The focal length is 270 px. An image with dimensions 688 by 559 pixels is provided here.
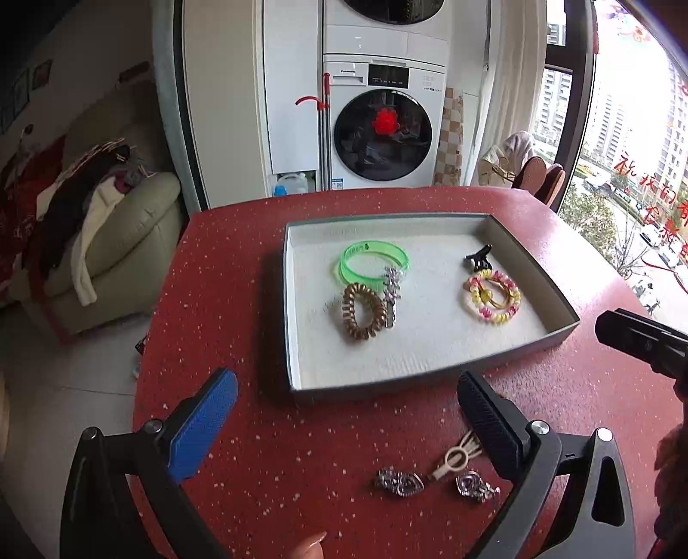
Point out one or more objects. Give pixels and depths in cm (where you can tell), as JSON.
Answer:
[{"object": "brown spiral hair tie", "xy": [361, 311]}, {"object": "silver star clip", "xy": [391, 293], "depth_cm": 24.0}, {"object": "red speckled table", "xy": [241, 301], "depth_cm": 26.3}, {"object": "washing machine", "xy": [383, 128], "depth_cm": 107.5}, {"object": "beige clip", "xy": [456, 458], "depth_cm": 15.2}, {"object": "pink-yellow spiral tie", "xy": [491, 299]}]

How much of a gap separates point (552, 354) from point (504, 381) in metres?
0.079

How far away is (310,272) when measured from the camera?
287mm

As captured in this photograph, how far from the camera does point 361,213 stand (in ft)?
1.282

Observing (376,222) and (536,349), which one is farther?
(376,222)

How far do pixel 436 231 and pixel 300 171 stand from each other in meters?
1.086

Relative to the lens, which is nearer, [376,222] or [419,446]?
[419,446]

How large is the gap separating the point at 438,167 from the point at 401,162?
26.3 centimetres

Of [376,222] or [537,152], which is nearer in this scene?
[376,222]

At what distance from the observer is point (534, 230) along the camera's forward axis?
0.387 m

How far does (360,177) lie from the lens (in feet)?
4.096

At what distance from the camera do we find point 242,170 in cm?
86.8

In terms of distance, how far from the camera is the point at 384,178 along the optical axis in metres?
1.270

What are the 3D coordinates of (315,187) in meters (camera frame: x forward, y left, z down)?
(1.304, 0.163, -0.558)

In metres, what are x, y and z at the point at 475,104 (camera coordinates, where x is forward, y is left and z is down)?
(1.132, -0.759, -1.115)

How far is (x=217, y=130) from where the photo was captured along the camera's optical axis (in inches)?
28.82

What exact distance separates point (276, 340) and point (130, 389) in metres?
0.892

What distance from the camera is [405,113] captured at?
102.6 centimetres
